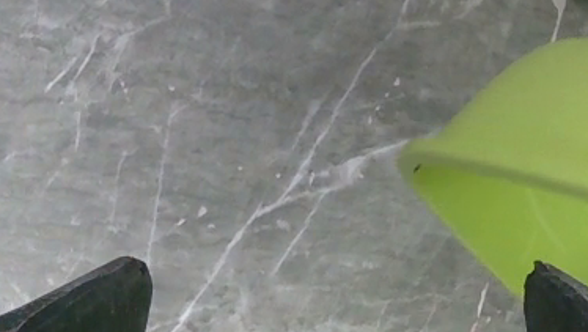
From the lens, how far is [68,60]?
1.257ft

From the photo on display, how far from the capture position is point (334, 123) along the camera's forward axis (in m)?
0.42

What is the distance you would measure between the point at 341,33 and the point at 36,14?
171 mm

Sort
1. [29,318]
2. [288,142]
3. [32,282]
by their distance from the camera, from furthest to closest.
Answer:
[288,142], [32,282], [29,318]

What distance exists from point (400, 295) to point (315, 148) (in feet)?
0.35

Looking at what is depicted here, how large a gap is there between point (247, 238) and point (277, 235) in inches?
0.71

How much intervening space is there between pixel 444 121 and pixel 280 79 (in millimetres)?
109

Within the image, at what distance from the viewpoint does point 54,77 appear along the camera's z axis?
38.2 centimetres

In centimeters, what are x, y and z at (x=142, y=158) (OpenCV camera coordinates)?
(-8.4, -0.4, 39.1)

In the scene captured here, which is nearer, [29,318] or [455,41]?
[29,318]

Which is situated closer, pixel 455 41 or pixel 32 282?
pixel 32 282

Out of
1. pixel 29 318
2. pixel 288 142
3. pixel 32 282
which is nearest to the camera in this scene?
pixel 29 318

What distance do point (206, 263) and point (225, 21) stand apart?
141mm

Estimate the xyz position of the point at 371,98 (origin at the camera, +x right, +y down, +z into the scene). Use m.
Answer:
(0.050, -0.042, 0.422)

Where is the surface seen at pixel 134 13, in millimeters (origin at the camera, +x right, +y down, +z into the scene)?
(-87, -84, 391)

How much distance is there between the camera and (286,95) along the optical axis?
410 mm

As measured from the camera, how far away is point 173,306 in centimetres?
39.4

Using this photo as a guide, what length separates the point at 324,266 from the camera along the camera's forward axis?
414 mm

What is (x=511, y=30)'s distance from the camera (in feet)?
1.46

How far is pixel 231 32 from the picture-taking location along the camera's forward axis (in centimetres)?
40.3

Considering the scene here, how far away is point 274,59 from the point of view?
1.340ft

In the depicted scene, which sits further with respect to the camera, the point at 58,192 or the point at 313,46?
the point at 313,46

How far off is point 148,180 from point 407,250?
6.47 inches
